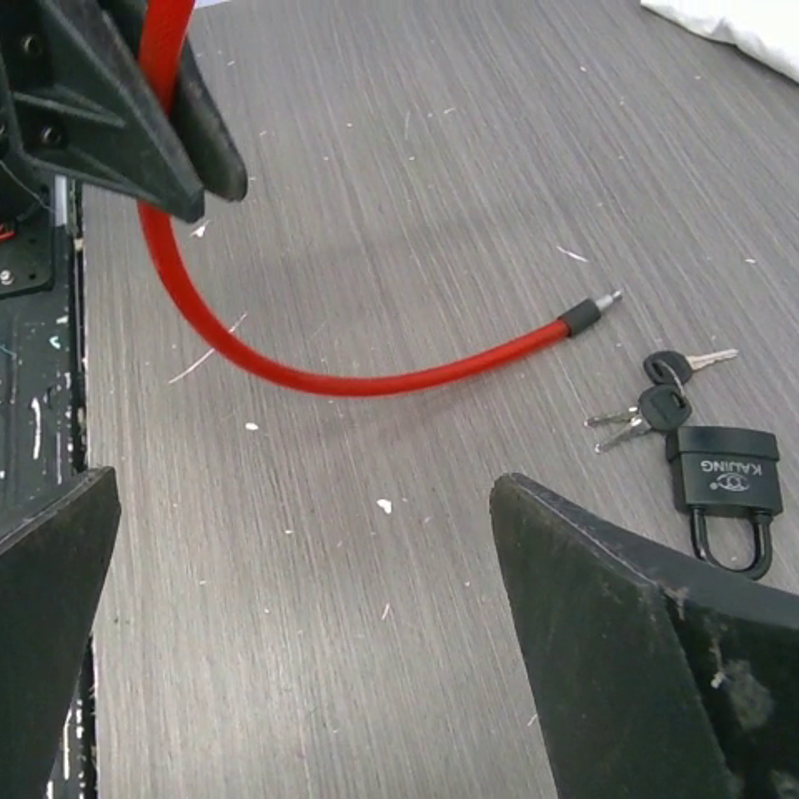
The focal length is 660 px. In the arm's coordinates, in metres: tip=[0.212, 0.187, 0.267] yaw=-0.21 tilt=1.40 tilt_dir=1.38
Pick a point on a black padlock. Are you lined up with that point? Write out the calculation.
Black padlock: pixel (726, 475)
Going straight down, the gripper lands at: (342, 663)
Error right in the image ≈ 0.223 m
Error up in the image ≈ 0.092 m
Image right, in the arm's axes = (cos(yaw), sin(yaw)) = (cos(-0.21), sin(-0.21)) = (0.978, -0.208)
Image up, in the arm's axes = (-sin(yaw), cos(yaw)) = (0.208, 0.978)
Move = error right * image right + error up * image up = 0.223 * (0.978, -0.208) + 0.092 * (0.208, 0.978) = (0.237, 0.044) m
New position = tip + move = (0.212, 0.187) + (0.237, 0.044) = (0.449, 0.231) m
Length of the move = sqrt(0.237^2 + 0.044^2) = 0.241 m
Lined up (within 0.02 m)? 0.241 >= 0.02, so no
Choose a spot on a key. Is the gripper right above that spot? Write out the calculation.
Key: pixel (663, 408)
Going straight down, the gripper lands at: (342, 663)
Error right in the image ≈ 0.205 m
Error up in the image ≈ 0.144 m
Image right, in the arm's axes = (cos(yaw), sin(yaw)) = (cos(-0.21), sin(-0.21)) = (0.978, -0.208)
Image up, in the arm's axes = (-sin(yaw), cos(yaw)) = (0.208, 0.978)
Move = error right * image right + error up * image up = 0.205 * (0.978, -0.208) + 0.144 * (0.208, 0.978) = (0.230, 0.098) m
New position = tip + move = (0.212, 0.187) + (0.230, 0.098) = (0.442, 0.285) m
Length of the move = sqrt(0.230^2 + 0.098^2) = 0.250 m
Lined up (within 0.02 m)? 0.250 >= 0.02, so no
